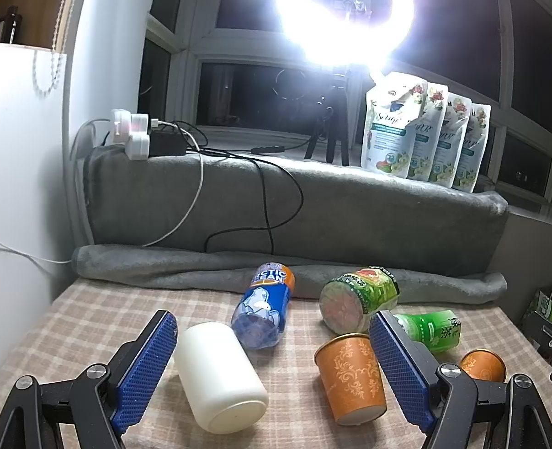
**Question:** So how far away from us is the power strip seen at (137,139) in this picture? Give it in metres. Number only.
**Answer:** 0.375

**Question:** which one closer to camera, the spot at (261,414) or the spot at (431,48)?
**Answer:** spot at (261,414)

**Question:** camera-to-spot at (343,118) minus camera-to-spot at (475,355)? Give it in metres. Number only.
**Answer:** 0.217

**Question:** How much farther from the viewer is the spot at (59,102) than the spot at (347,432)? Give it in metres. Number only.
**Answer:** 0.122

